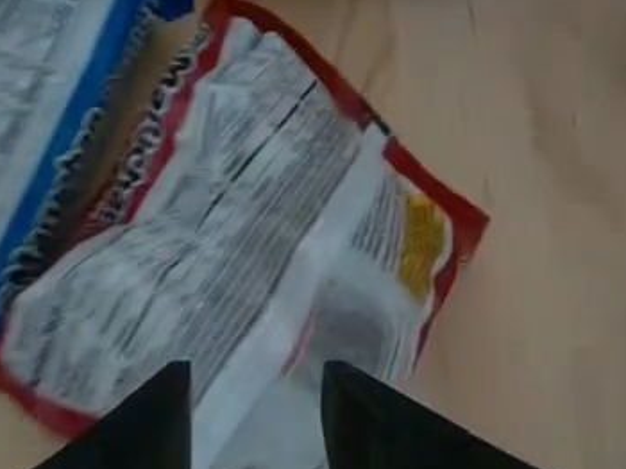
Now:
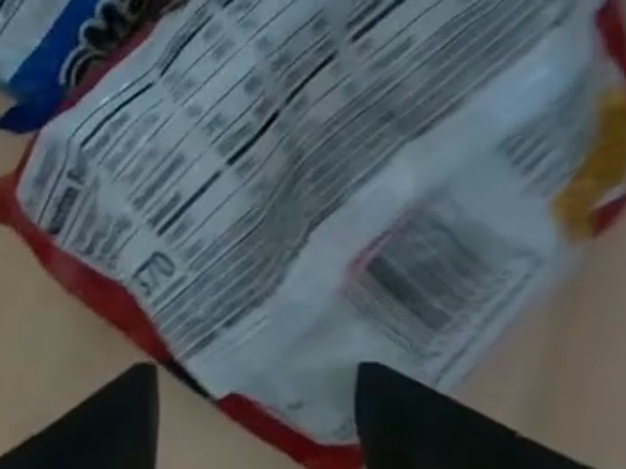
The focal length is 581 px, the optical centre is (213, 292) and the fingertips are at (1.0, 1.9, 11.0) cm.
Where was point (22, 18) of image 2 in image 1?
out of view
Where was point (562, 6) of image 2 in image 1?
[353, 148]
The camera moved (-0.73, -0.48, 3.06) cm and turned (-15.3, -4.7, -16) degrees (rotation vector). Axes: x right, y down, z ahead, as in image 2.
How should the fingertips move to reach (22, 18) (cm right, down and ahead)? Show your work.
Match in image 1: out of view, so can't triangulate
Depth by eye ≈ 11.8 cm
Right of the camera = (x - centre x) * depth / focal length = (22 - 213) * 11.8 / 581 = -3.9 cm
Down from the camera = (y - centre y) * depth / focal length = (18 - 292) * 11.8 / 581 = -5.6 cm
From the fingertips = (right, down, depth) - fingertips = (-3.9, -5.6, 11.8) - (1.0, 1.9, 11.0) = (-4.9, -7.5, 0.8) cm
Between the fingers? no
